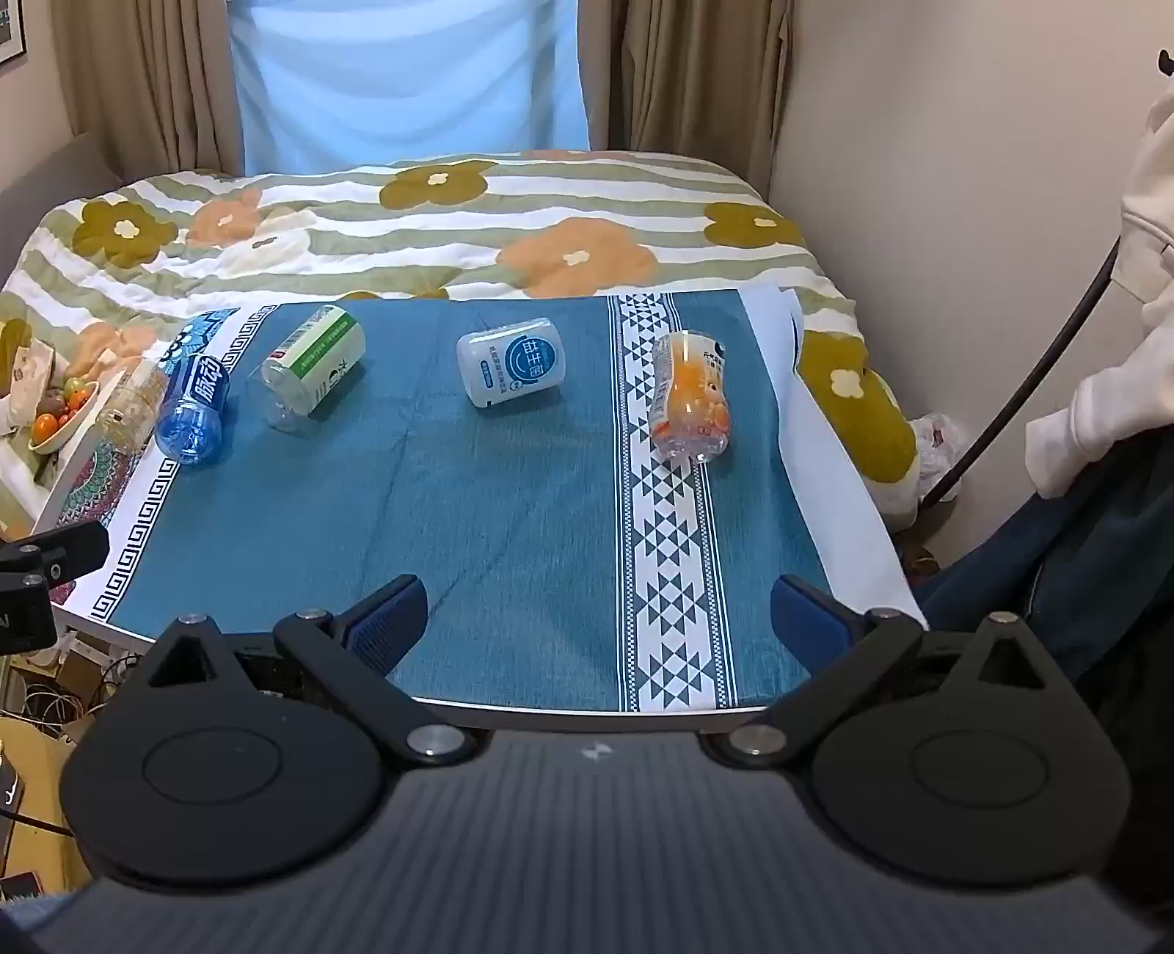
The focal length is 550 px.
To crop this photo so the blue cup seen at x=193, y=412 stays in but the orange cup seen at x=690, y=397 is cut off, which side should I trim from, left or right?
A: left
B: right

B

If your gaze crosses the photo side to side and lands on the orange cup seen at x=690, y=397 earlier than the blue cup seen at x=193, y=412, which edge is it heading toward, left or right?
A: left
B: right

A

